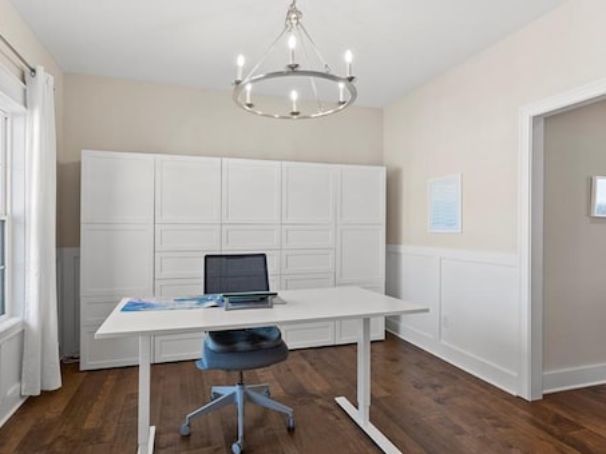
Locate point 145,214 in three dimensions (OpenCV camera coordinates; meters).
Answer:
(-1.44, -0.11, 3.32)

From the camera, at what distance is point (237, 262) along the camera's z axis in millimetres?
2670

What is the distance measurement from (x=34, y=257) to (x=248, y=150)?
228 centimetres

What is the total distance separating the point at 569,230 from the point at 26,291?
408 cm

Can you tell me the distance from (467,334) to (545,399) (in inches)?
27.8

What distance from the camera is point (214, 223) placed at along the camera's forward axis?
11.7 ft

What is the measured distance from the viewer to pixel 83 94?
3576mm

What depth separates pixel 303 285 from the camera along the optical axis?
12.7ft

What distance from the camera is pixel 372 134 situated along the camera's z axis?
466 centimetres

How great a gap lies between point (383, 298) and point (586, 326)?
1.85 metres

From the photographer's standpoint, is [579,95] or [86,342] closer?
[579,95]

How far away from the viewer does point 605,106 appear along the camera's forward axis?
3.10 metres

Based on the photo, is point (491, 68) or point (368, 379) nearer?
point (368, 379)

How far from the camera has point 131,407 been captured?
2.53 m

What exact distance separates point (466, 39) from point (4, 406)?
4.17 m

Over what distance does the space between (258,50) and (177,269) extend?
2049 mm

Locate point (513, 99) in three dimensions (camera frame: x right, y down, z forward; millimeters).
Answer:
(1578, -963, 2919)

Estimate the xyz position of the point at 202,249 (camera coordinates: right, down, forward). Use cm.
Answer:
(-97, 21, 353)

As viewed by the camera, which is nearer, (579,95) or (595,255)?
(579,95)

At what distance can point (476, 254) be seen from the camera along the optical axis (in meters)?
3.24

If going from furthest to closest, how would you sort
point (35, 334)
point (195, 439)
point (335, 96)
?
point (335, 96)
point (35, 334)
point (195, 439)

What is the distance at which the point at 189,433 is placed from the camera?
2.19m

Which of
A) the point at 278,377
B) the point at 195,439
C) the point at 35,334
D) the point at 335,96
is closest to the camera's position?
the point at 195,439
